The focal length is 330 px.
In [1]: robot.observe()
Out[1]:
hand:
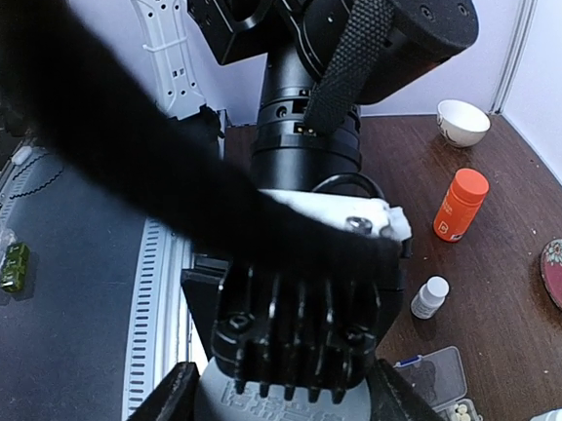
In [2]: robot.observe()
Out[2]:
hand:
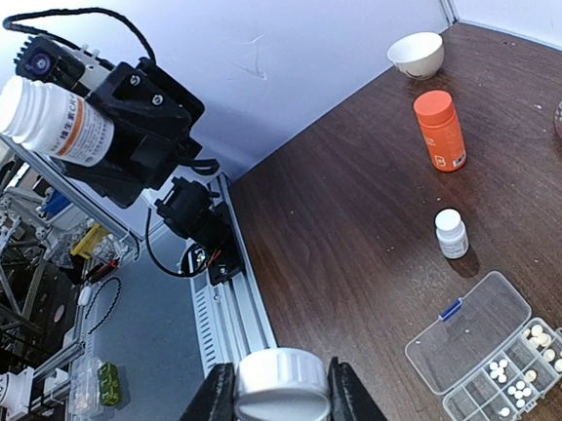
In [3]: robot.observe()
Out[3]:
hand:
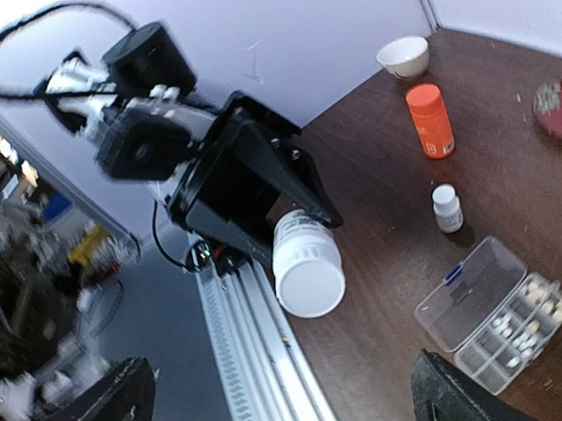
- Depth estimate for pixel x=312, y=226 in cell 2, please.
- ~517 millimeters
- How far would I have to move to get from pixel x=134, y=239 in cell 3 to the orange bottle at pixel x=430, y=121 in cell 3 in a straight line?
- ~727 millimeters
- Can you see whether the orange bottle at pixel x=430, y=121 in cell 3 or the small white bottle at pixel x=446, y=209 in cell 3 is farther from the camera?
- the orange bottle
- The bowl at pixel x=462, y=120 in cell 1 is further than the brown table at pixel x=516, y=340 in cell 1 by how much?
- ~260 millimeters
